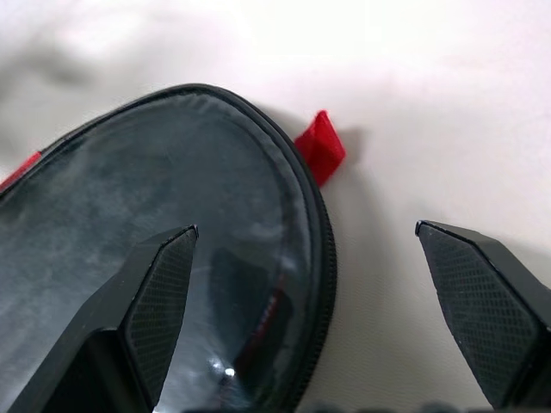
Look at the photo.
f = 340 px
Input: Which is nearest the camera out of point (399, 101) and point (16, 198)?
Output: point (399, 101)
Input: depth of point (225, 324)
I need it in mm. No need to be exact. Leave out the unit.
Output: 103
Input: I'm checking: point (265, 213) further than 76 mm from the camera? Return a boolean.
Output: true
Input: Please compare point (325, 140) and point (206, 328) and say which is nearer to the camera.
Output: point (206, 328)
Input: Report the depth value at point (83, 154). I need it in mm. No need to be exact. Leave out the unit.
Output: 181
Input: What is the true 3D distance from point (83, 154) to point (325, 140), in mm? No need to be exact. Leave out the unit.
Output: 129
